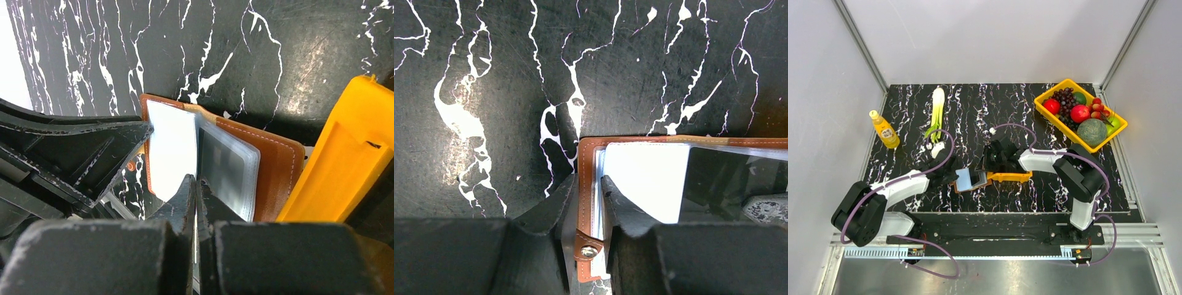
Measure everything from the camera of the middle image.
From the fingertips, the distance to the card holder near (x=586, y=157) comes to 1.5 cm.
